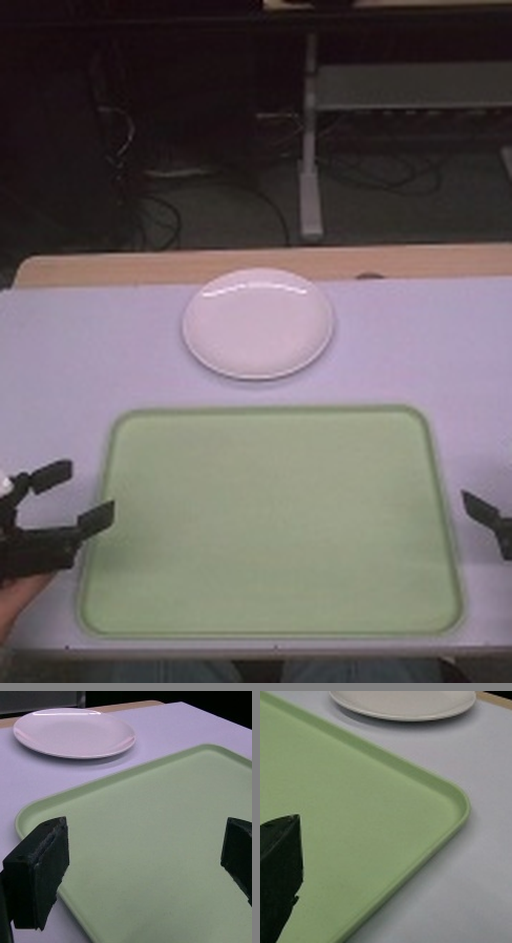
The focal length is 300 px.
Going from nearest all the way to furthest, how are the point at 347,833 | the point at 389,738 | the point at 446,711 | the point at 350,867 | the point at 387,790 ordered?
1. the point at 350,867
2. the point at 347,833
3. the point at 387,790
4. the point at 389,738
5. the point at 446,711

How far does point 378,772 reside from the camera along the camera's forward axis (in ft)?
0.920

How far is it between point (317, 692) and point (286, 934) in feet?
1.167

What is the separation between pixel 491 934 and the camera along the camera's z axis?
17.6 cm

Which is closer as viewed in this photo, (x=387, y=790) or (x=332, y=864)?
(x=332, y=864)

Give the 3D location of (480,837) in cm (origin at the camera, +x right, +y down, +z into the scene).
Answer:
(7.3, 1.5, 23.3)

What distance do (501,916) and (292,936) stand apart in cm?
12.3

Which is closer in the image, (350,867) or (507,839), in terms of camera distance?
(350,867)

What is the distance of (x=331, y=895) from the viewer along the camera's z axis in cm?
18.6

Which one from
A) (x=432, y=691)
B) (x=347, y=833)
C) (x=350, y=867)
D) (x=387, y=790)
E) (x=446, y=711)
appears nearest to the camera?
(x=350, y=867)

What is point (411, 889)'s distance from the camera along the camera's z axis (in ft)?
0.645

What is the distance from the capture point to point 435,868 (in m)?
0.210

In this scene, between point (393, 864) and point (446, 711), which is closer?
point (393, 864)

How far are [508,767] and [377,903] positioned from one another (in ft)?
0.686

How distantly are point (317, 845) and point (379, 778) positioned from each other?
9.1 centimetres

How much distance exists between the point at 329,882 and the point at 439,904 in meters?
0.070

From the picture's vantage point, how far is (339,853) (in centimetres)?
21.0

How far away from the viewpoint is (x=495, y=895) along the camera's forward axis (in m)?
0.196

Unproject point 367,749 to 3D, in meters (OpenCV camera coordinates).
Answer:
(-0.018, -0.067, 0.297)

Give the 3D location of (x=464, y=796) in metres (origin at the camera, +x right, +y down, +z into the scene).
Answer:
(0.063, -0.016, 0.241)

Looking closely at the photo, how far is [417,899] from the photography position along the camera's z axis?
192 millimetres

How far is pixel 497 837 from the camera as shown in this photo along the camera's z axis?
9.19 inches

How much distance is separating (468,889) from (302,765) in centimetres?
18.7
